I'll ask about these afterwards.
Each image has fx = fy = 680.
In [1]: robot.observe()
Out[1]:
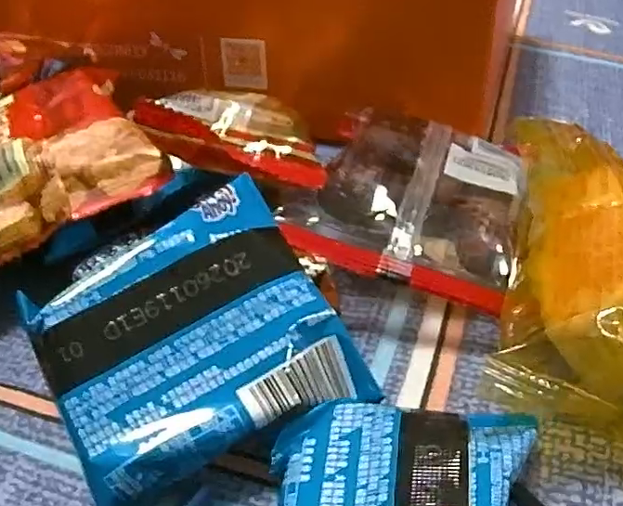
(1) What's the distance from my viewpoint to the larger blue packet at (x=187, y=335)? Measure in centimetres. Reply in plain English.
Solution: It's about 15.9 centimetres away.
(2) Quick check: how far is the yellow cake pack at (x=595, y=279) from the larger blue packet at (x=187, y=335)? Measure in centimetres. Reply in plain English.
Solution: Best guess: 10.1 centimetres.
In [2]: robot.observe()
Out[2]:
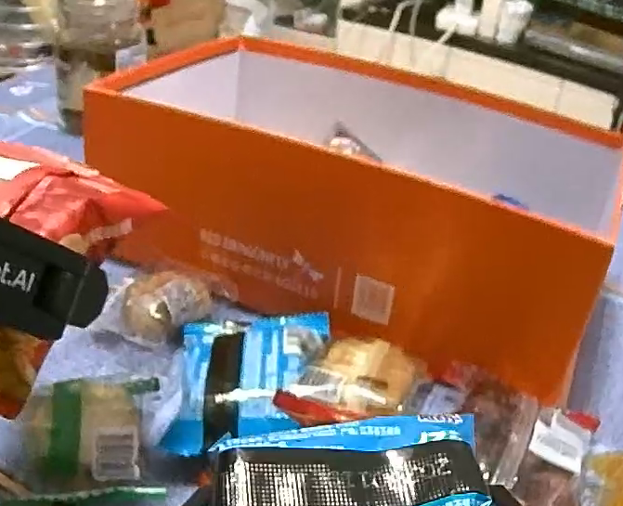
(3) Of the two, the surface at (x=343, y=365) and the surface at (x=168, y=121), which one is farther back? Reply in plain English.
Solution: The surface at (x=168, y=121) is the more distant one.
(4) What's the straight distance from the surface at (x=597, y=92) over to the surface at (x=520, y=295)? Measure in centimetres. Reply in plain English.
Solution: Best guess: 133.0 centimetres.
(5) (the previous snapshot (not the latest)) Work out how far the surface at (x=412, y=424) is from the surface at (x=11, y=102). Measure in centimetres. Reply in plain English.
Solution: Just about 19.1 centimetres.
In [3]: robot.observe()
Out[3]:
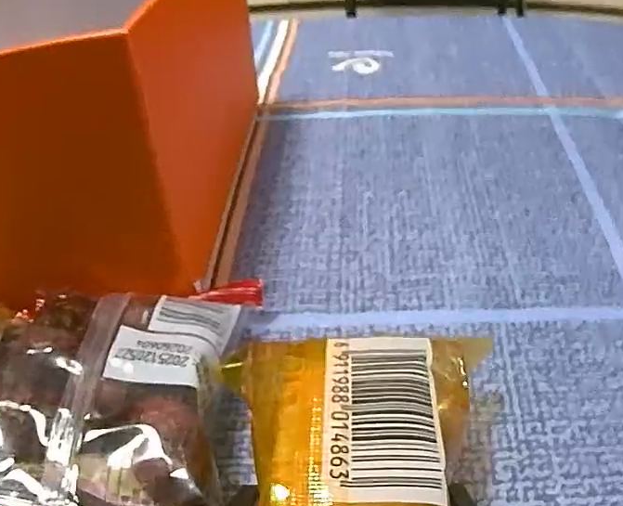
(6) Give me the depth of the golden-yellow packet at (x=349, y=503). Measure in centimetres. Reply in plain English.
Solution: Somewhere near 11.4 centimetres.
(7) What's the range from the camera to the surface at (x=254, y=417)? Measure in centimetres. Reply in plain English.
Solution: The surface at (x=254, y=417) sits about 13.7 centimetres away.
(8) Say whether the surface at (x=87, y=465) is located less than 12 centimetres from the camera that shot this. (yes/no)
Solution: No
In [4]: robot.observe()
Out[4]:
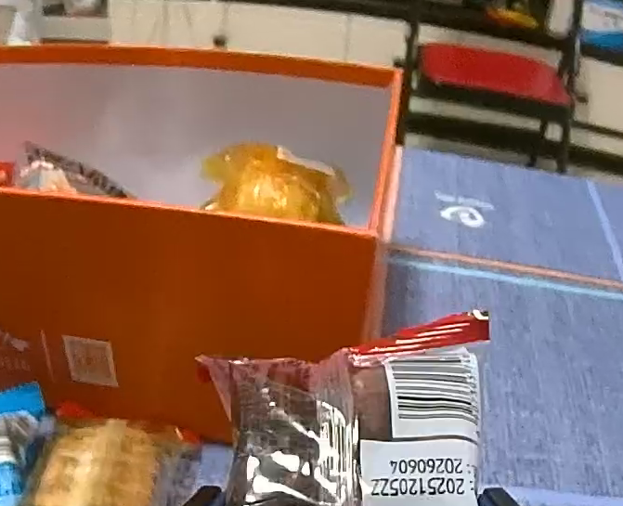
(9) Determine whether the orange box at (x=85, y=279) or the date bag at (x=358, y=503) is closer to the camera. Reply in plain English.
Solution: Should be the date bag.
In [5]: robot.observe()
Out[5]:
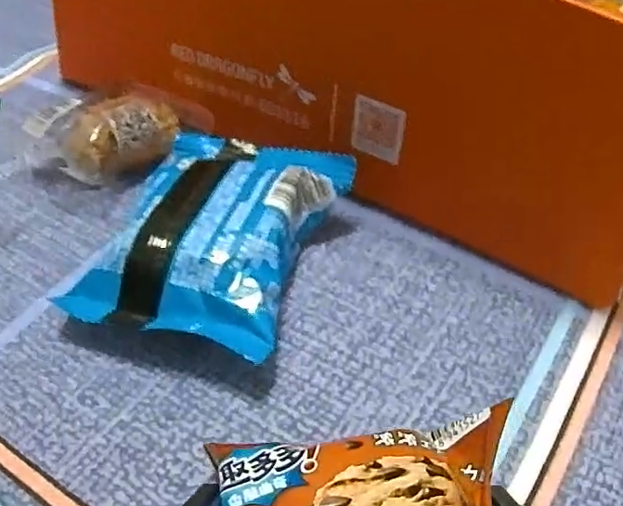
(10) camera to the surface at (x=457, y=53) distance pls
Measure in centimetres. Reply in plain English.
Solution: 21.5 centimetres.
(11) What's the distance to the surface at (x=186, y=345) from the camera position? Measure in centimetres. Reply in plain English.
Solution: Its depth is about 21.4 centimetres.
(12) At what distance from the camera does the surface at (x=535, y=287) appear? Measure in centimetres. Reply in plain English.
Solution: About 24.4 centimetres from the camera.
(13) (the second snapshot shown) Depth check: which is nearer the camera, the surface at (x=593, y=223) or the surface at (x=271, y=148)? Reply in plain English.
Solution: The nearer one is the surface at (x=271, y=148).
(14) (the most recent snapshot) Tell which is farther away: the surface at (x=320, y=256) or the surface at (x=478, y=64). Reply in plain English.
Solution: The surface at (x=320, y=256).
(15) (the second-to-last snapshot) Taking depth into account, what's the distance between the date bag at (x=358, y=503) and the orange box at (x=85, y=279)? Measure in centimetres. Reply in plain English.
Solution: ~14.5 centimetres
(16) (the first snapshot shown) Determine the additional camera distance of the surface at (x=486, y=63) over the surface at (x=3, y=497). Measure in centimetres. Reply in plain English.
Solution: 8.5 centimetres.
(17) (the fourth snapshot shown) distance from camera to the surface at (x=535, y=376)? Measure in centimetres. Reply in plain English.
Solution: About 31.5 centimetres from the camera.
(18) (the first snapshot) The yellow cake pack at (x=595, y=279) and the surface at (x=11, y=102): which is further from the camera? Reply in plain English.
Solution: It's the surface at (x=11, y=102).
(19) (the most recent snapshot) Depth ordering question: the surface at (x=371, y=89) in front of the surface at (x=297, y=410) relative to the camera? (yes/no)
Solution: No
